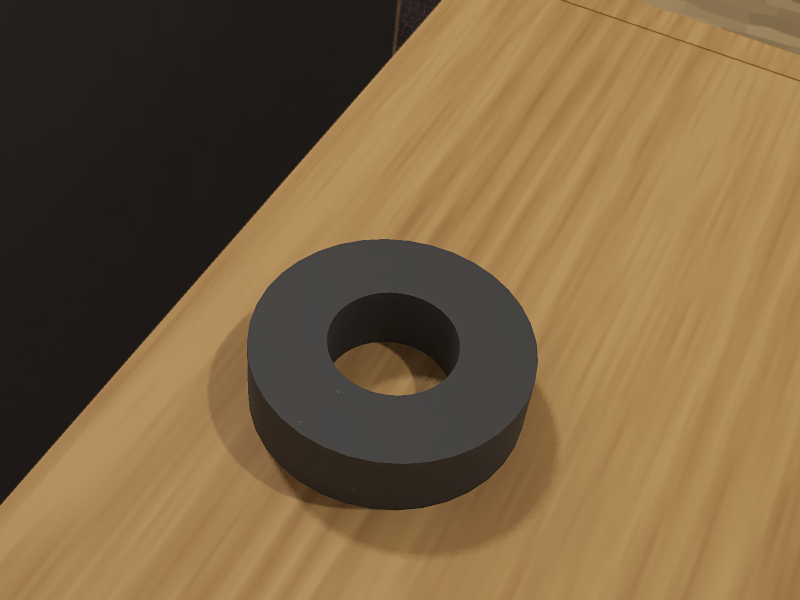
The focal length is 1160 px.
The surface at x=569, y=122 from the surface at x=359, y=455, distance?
The segment joining the surface at x=569, y=122 and the surface at x=359, y=455 has a length of 160 mm.

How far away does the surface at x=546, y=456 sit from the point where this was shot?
In camera coordinates, the surface at x=546, y=456 has a depth of 281 mm.

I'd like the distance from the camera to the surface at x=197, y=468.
Relative to the camera, the surface at x=197, y=468 sits at a depth of 271 mm.

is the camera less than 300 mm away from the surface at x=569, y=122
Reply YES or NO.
NO

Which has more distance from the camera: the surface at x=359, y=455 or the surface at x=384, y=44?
Seen from the camera, of the surface at x=384, y=44 and the surface at x=359, y=455 the further one is the surface at x=384, y=44.

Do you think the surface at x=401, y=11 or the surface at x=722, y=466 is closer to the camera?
Of the surface at x=401, y=11 and the surface at x=722, y=466, the camera is closer to the surface at x=722, y=466.

